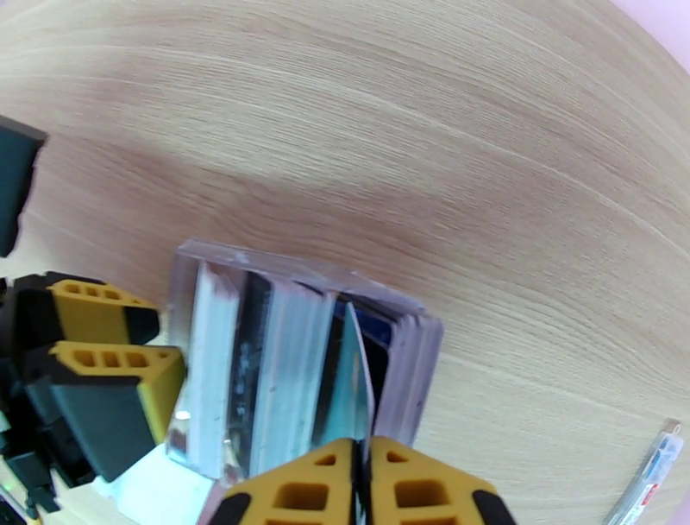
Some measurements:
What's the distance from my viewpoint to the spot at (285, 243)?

18.1 cm

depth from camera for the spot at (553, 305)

18.7 cm

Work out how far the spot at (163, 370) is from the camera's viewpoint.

12.1 cm

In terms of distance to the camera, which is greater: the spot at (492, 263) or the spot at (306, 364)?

the spot at (492, 263)

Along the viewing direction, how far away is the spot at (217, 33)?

17.1 cm

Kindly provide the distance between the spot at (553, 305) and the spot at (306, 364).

14.8 cm

